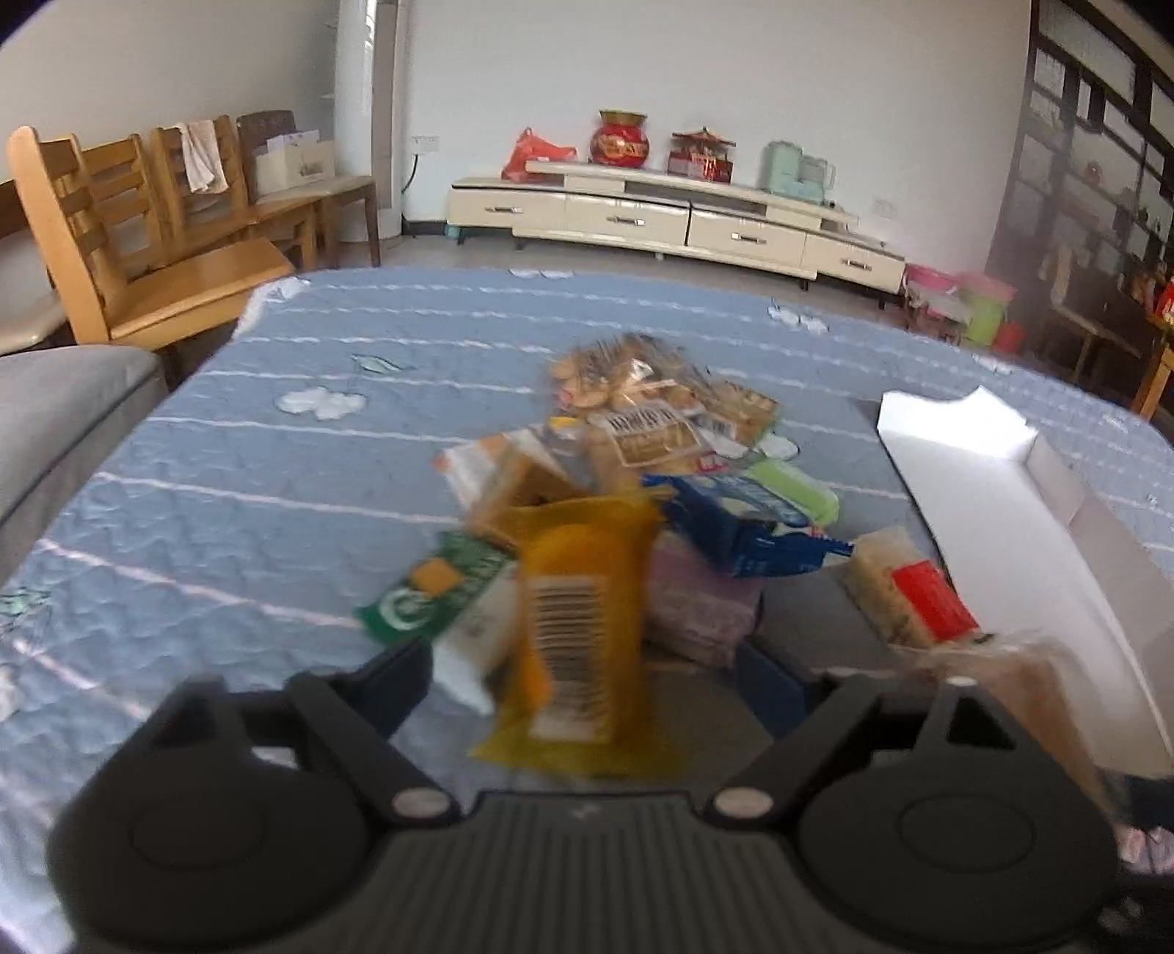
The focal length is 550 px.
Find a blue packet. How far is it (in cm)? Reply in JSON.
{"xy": [748, 531], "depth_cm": 19.2}
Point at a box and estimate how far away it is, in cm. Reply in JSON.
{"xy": [307, 164], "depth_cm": 165.7}
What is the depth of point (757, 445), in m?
0.335
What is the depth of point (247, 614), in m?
0.203
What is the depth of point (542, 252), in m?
2.421
